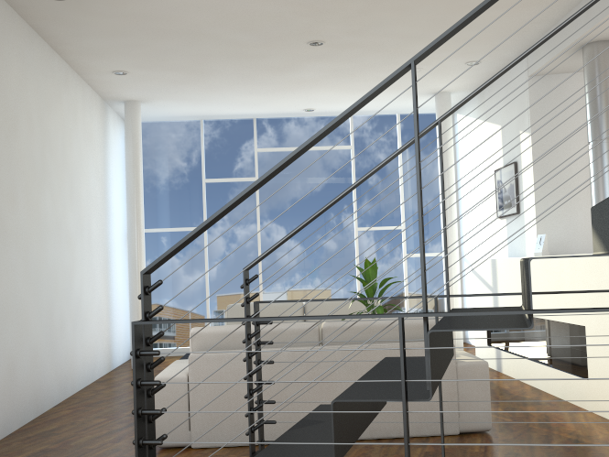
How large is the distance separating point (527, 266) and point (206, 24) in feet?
12.1

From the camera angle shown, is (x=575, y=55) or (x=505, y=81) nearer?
(x=575, y=55)

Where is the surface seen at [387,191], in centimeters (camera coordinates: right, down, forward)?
(87, -38, 847)

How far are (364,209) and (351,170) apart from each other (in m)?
0.42

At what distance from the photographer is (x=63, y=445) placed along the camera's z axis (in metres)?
4.05

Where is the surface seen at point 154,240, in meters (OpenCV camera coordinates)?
(-1.54, 0.12, 8.34)

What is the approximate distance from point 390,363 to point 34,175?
3151 mm

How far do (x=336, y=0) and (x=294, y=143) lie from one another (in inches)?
146

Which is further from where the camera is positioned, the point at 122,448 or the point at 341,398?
the point at 122,448

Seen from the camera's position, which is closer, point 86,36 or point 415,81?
point 415,81

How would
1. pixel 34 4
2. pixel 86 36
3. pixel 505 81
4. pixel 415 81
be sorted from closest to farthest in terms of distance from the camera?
pixel 415 81, pixel 34 4, pixel 86 36, pixel 505 81

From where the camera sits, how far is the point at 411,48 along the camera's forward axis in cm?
591

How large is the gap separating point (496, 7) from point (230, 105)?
331 cm

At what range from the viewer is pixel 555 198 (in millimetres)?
5990

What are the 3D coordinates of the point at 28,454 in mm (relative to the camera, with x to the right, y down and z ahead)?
(-1306, 1072, 3878)

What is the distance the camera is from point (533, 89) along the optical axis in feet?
19.9

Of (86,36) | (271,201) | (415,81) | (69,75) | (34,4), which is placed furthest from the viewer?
(271,201)

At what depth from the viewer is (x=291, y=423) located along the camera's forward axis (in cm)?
385

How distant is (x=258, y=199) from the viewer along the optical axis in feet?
27.5

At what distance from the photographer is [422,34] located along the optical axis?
557 centimetres

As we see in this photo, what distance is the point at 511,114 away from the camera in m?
6.50

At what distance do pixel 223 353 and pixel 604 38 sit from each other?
10.4ft

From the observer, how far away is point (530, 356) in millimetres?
5355
